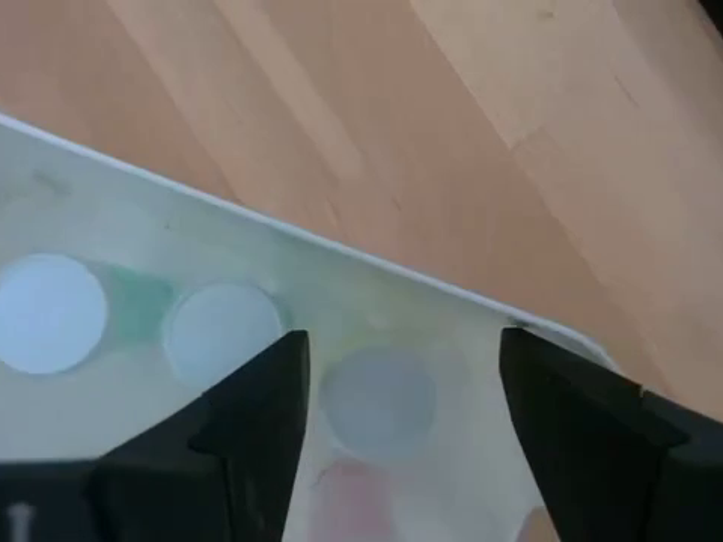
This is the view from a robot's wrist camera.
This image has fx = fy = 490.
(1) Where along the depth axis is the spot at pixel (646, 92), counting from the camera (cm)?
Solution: 18.6
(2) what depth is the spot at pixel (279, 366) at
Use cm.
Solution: 8.7
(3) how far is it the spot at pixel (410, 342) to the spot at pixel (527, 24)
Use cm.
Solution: 12.8
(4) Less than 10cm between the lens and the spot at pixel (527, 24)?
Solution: no
